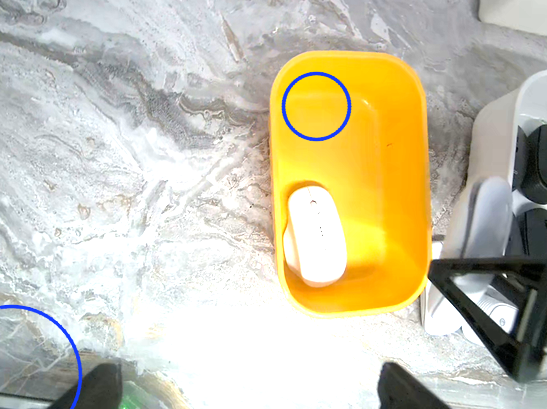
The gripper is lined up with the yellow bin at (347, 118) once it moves 12.0 centimetres to the right and 4.5 centimetres up.
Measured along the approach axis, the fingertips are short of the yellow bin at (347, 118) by 29.9 centimetres.
